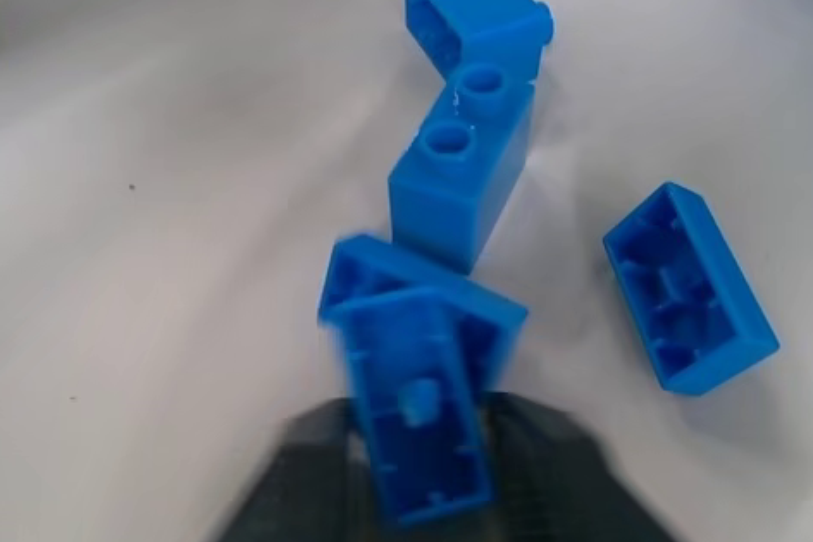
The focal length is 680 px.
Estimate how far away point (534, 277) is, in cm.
12.0
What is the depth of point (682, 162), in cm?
13.1
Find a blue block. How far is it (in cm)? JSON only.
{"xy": [701, 324], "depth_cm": 10.2}
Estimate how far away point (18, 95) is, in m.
0.152
